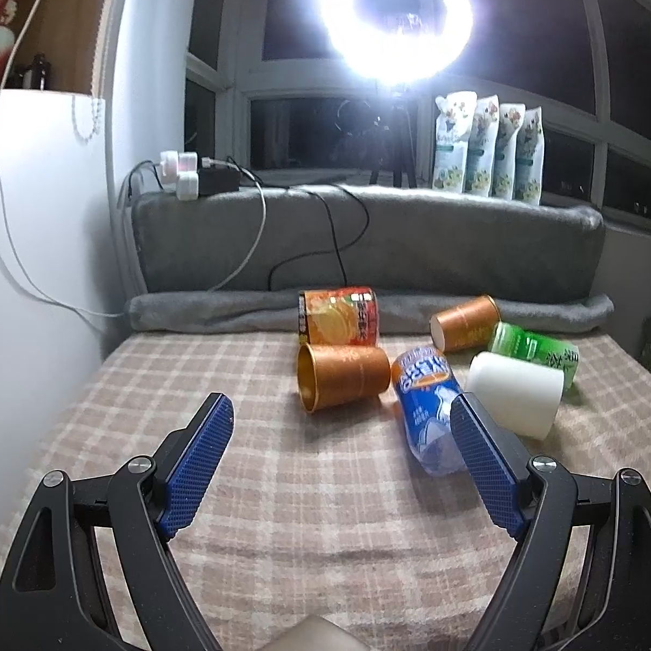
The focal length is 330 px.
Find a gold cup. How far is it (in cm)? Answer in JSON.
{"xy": [343, 376], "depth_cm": 30.5}
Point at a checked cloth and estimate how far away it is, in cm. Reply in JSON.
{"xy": [295, 489], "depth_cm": 23.6}
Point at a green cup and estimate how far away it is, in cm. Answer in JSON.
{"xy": [538, 351], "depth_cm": 33.4}
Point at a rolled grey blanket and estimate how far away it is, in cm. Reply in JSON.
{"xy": [219, 311], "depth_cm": 45.4}
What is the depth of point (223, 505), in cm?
21.4
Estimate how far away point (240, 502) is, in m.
0.219
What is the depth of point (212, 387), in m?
0.349
